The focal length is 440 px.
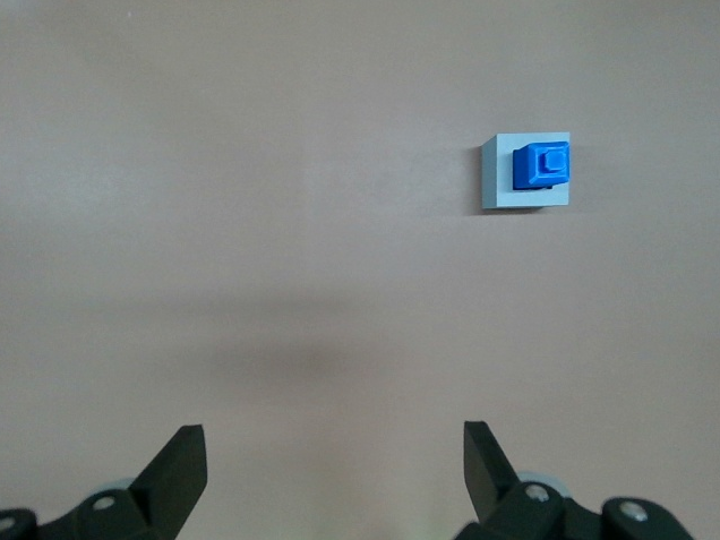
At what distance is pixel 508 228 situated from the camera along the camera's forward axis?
62.7cm

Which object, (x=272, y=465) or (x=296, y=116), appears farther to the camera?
(x=272, y=465)

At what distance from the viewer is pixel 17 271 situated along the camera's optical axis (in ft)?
2.159

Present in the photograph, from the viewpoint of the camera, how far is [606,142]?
61.0 cm

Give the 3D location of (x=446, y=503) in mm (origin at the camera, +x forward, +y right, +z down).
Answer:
(669, 134, 361)

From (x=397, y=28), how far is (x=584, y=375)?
571mm

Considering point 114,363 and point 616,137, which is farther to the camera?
point 114,363

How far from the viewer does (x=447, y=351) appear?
25.45 inches

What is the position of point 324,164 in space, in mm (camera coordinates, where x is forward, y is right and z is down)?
(629, -51, -151)

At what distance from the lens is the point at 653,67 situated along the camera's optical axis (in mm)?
598

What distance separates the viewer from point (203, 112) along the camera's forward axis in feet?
2.056

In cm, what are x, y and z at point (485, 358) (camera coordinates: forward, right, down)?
(64.5, 18.6, 13.1)

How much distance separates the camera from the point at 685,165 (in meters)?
0.609

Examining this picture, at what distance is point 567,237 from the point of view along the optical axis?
2.050 ft

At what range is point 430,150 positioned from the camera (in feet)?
2.038

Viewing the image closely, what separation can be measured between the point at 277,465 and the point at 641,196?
67.2 cm

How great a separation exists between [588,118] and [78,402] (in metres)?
0.870

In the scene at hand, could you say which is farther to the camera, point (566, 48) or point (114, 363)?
point (114, 363)

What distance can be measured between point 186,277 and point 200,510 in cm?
36.8

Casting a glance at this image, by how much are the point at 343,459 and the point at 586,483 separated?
374 millimetres

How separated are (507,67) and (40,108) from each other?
26.57 inches
